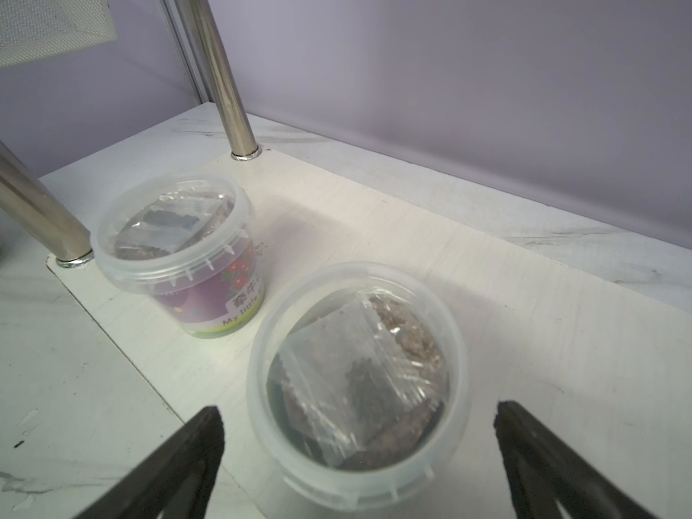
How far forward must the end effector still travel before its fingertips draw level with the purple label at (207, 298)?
Approximately 5.4cm
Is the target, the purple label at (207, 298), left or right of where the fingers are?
Left
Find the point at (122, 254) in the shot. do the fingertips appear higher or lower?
Lower
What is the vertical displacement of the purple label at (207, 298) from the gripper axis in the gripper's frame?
Up: 0.7cm
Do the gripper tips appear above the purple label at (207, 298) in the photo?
No
